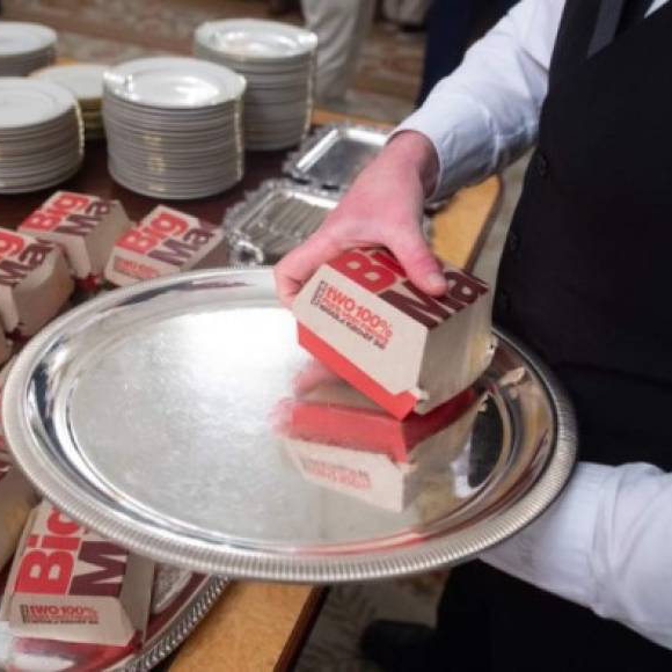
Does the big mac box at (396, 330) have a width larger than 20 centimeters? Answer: no
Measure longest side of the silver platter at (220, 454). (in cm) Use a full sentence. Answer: The object referred to as the silver platter at (220, 454) is roughly 41.0 centimeters long.
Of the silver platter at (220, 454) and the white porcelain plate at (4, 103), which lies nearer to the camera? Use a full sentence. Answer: Of the two, the silver platter at (220, 454) and the white porcelain plate at (4, 103), the one nearest the camera is the silver platter.
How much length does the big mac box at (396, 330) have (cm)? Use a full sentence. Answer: The longest measurement of the big mac box at (396, 330) is around 15.1 centimeters.
